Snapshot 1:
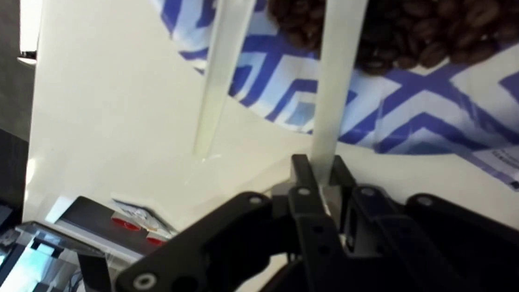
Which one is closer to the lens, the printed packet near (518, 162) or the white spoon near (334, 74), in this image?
The white spoon.
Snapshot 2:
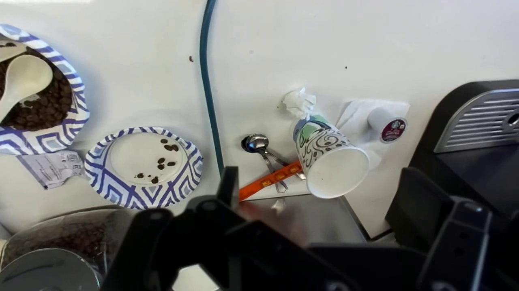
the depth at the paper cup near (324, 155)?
Approx. 36.2 cm.
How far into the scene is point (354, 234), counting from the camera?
Approx. 51.5 cm.
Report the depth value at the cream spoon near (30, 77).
Approx. 31.9 cm.
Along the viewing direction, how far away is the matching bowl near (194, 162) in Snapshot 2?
Approx. 42.2 cm.
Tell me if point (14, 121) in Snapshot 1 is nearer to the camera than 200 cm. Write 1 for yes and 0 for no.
0
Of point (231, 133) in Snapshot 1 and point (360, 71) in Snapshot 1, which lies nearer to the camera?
Point (360, 71) in Snapshot 1.
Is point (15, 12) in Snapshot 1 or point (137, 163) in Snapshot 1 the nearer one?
Point (137, 163) in Snapshot 1.
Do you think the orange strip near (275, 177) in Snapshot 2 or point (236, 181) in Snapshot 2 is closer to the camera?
Point (236, 181) in Snapshot 2.
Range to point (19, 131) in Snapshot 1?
Approx. 301.0 cm.
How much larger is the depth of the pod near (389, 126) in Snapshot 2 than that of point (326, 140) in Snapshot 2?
Approx. 6.6 cm.
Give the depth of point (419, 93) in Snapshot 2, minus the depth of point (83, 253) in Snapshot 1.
-82.5 cm.
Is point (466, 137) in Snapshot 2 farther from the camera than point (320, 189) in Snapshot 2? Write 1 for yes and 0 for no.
1
